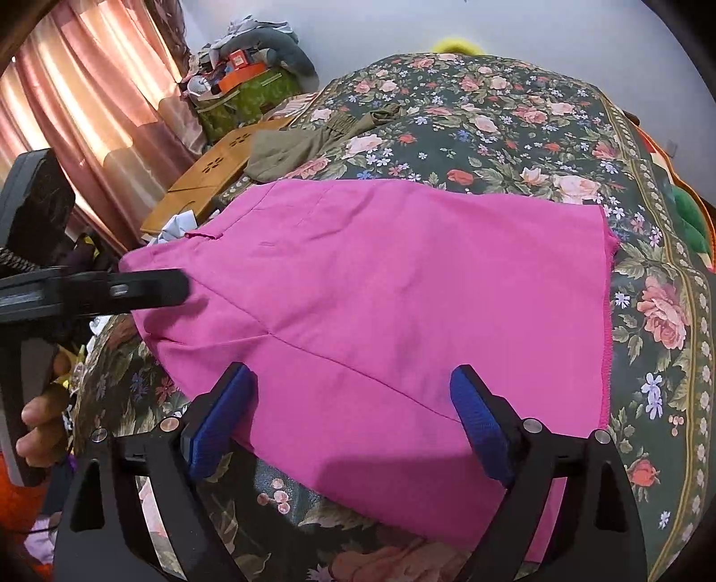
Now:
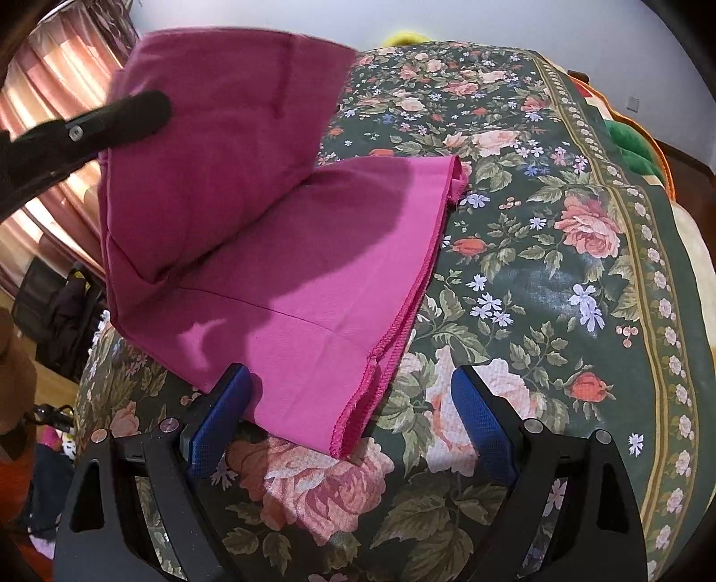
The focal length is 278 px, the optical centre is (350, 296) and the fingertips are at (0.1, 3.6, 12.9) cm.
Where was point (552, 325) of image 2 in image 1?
[626, 412]
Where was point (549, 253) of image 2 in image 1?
[632, 337]
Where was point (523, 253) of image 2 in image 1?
[611, 333]
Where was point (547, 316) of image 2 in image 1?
[624, 402]
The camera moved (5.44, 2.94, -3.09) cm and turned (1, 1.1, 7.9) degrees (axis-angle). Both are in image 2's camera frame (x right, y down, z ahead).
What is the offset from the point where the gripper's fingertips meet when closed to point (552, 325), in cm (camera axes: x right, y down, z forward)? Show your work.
Match in image 1: (626, 412)
Lens distortion: too large to triangulate
Depth by eye: about 11.6 cm
Right of the camera: about 10.5 cm
Down from the camera: about 1.5 cm
From the fingertips = (right, down, depth) - fingertips = (10.5, 1.5, 11.6) - (0.1, 3.6, 12.9) = (10.4, -2.1, -1.3) cm
Is that point where the fingertips would close? no
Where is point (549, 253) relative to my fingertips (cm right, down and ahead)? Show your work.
Match in image 1: (632, 337)
Lens distortion: too large to triangulate
Depth by eye: about 13.5 cm
Right of the camera: about 12.1 cm
Down from the camera: about -2.6 cm
From the fingertips = (right, down, depth) - fingertips = (12.1, -2.6, 13.5) - (0.1, 3.6, 12.9) = (12.0, -6.2, 0.6) cm
Is that point where the fingertips would close? no
